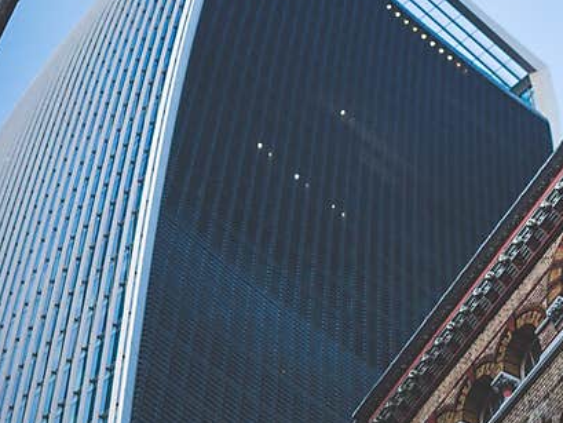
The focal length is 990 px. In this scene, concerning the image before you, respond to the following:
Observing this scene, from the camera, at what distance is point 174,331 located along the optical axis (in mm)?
78080

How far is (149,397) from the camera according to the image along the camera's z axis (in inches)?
2802

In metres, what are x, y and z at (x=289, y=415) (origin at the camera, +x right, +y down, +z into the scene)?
(0.75, 16.46, 80.77)

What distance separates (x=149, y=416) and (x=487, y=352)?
157 ft

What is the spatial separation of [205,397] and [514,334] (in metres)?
53.6

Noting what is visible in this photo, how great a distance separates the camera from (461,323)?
26.5 m

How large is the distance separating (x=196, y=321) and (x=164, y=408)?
1030 centimetres

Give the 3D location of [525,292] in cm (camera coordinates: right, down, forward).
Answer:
(621, 208, 2474)

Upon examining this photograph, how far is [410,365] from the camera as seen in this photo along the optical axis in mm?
28650

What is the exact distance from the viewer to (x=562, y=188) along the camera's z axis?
954 inches

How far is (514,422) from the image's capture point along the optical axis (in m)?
22.5

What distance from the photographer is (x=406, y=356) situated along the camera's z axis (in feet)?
95.3

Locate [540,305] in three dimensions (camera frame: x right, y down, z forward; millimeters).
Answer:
(6356, 2313, 23818)

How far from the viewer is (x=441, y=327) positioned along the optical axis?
27.7 m

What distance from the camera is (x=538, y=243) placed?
2473cm

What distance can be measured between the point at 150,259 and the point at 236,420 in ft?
47.0
